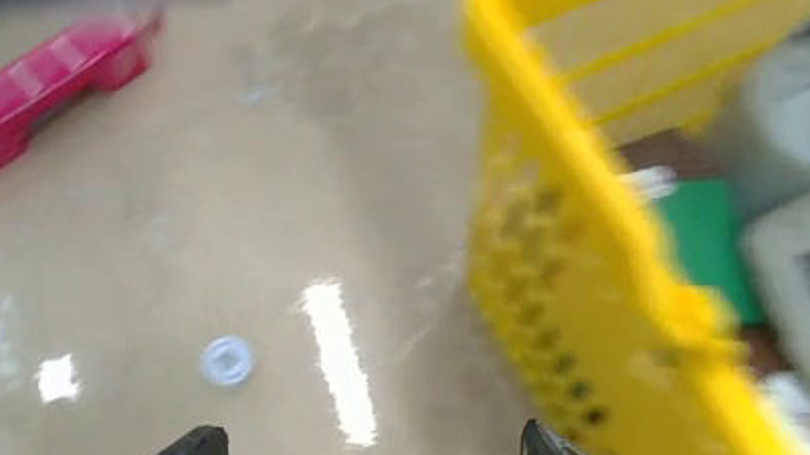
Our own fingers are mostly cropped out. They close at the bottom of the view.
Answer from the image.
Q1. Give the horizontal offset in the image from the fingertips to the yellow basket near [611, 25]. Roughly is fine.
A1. Something like 10cm right.

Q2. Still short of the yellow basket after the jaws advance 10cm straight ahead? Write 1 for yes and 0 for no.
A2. 1

